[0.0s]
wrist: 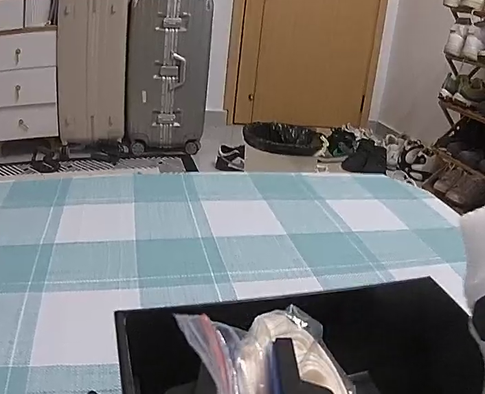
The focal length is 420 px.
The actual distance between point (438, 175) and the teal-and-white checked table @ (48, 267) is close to 184.3 centimeters.
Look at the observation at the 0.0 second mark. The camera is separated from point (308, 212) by 46.5 centimeters.
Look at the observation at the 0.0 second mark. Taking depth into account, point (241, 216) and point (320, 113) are 224.3 centimeters apart.
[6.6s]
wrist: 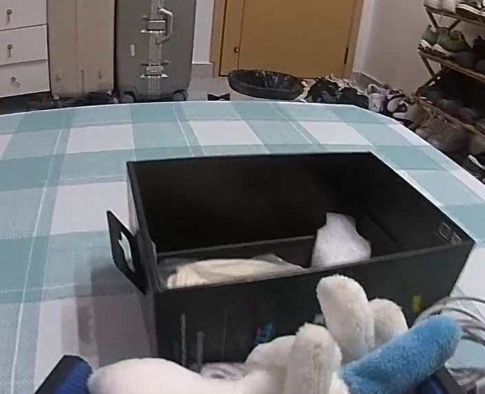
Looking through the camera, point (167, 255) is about 28.6 centimeters away.
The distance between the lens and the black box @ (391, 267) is 19.5 centimeters.
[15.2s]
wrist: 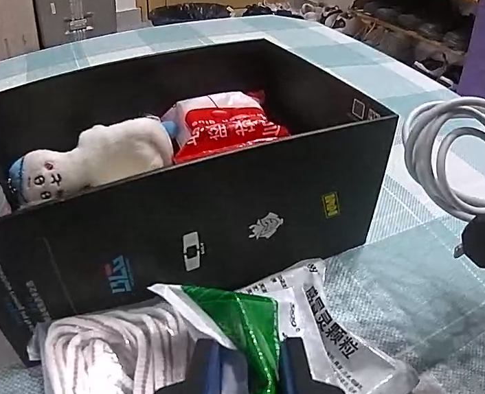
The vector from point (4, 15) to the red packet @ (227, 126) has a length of 177.8 centimeters.
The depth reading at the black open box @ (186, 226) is 14.9 centimeters.
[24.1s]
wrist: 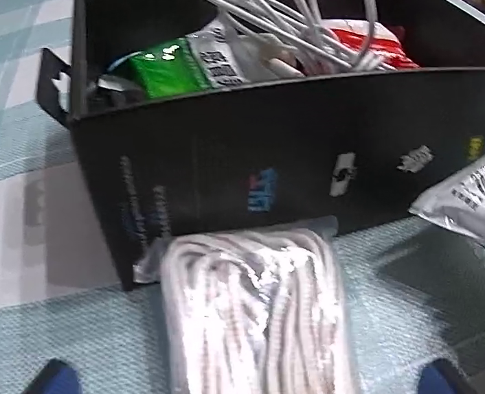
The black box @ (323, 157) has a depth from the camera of 13.0 centimeters.
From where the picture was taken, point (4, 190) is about 18.3 centimeters away.
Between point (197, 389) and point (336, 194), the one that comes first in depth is point (197, 389).
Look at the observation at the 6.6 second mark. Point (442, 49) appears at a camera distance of 157.1 centimeters.
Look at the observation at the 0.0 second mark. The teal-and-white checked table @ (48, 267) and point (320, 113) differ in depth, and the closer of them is the teal-and-white checked table @ (48, 267).
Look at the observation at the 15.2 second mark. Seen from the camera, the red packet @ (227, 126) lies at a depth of 20.6 centimeters.
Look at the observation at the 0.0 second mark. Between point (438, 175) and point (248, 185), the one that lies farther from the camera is point (438, 175).
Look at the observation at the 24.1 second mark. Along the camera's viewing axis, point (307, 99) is 11.3 centimeters out.
